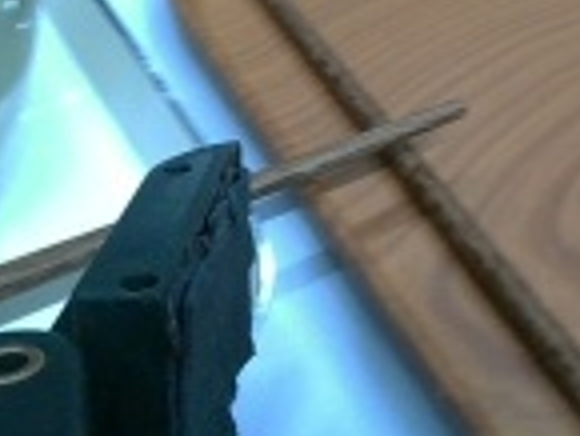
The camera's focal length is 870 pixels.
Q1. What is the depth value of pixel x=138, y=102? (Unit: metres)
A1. Looks like 0.193m.

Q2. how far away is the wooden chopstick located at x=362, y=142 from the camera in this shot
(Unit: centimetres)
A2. Roughly 19.1cm.

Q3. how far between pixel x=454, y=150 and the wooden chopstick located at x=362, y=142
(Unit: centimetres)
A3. The distance is about 2.4cm.

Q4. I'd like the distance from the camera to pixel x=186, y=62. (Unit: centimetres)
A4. The camera is 21.2cm from pixel x=186, y=62.

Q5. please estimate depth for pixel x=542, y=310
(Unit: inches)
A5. Maybe 6.8in.

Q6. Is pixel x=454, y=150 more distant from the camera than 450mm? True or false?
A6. false

